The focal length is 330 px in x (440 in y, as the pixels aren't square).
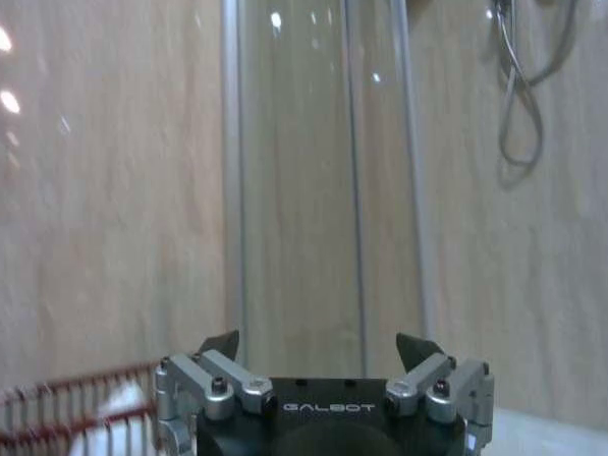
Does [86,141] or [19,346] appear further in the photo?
[86,141]

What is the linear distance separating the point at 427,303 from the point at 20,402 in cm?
63.4

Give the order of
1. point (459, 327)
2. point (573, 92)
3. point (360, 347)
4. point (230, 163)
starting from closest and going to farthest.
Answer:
point (360, 347), point (230, 163), point (573, 92), point (459, 327)

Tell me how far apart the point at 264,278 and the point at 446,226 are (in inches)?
32.36

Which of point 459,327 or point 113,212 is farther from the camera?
point 459,327

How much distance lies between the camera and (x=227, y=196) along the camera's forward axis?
0.789 metres

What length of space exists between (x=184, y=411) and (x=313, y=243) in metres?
0.468

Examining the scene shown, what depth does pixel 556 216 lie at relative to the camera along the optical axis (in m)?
1.014

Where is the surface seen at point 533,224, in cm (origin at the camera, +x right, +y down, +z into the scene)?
(73.7, -0.8, 105.7)

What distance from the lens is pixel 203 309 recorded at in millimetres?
737

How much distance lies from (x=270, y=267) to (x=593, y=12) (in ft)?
3.655

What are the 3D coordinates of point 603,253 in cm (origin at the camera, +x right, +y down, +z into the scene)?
(84.9, 5.6, 93.1)

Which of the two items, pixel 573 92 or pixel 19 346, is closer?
pixel 19 346

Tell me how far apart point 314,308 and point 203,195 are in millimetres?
340

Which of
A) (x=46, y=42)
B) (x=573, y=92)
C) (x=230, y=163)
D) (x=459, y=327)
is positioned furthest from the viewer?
(x=459, y=327)

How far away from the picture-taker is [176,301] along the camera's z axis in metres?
0.703

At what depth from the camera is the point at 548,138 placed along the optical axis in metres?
1.043

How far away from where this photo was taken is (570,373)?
3.153 feet

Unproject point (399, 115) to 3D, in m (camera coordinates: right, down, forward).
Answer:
(0.147, -0.130, 0.509)

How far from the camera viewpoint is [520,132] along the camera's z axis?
1.098 metres

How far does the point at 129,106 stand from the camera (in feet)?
2.233

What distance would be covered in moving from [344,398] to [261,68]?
2.407 feet

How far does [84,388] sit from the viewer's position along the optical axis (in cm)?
55.4
